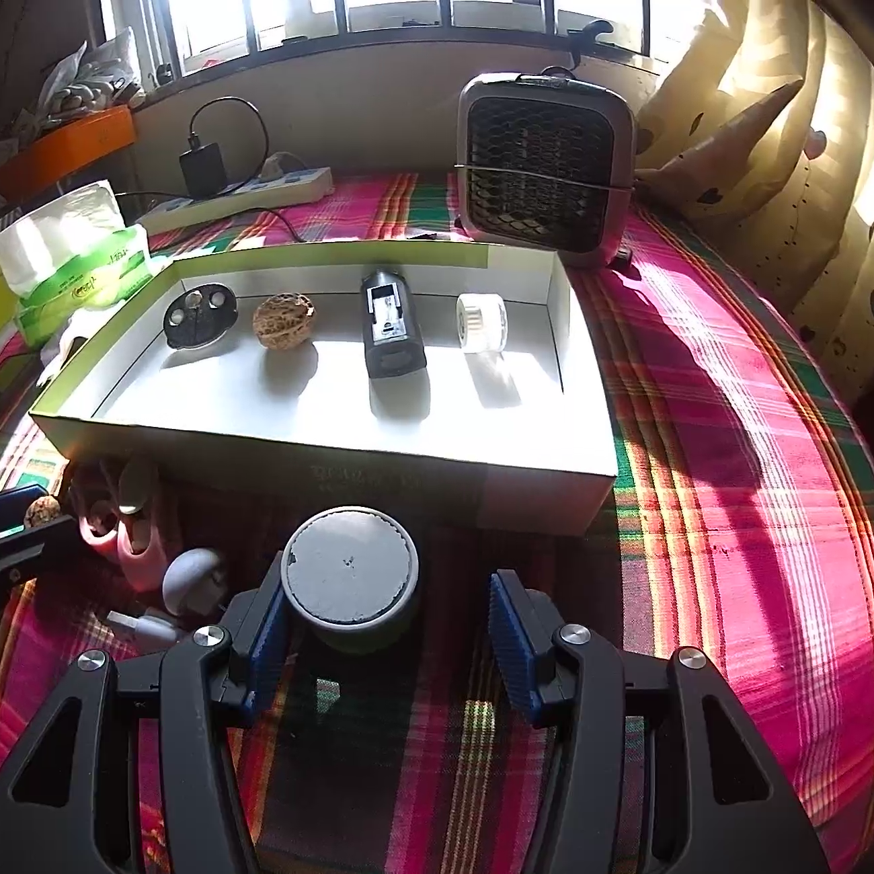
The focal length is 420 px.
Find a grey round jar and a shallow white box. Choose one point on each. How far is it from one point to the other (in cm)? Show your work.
Grey round jar: pixel (349, 572), depth ≈ 9.7 cm
Shallow white box: pixel (537, 481), depth ≈ 10.6 cm
Offset across the image ≈ 5.4 cm
Depth offset = 10.6 − 9.7 = 0.9 cm
Total distance = √(offset across the image² + depth offset²) = √(5.4² + 0.9²) = 5.5 cm
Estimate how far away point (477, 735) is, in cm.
9.3
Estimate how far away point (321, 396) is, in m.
0.178
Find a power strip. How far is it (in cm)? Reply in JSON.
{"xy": [242, 201], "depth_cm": 38.1}
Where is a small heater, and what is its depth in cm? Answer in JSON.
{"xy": [544, 161], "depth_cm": 19.2}
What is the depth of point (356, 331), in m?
0.207
